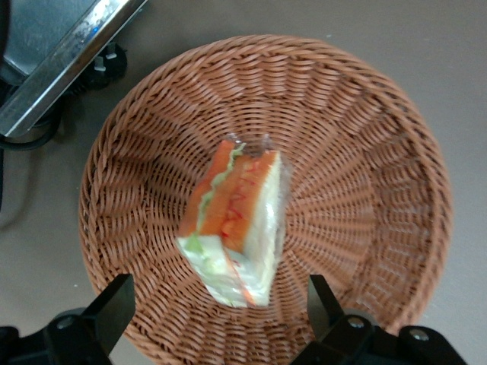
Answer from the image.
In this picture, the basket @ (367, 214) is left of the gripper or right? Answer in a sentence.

In this image, the basket @ (367, 214) sits on the gripper's right.

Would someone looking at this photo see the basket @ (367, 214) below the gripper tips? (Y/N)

N.

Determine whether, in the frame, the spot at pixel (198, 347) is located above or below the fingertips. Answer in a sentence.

In the frame, the spot at pixel (198, 347) is below the fingertips.

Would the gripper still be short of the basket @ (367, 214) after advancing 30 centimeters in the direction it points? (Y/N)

N.

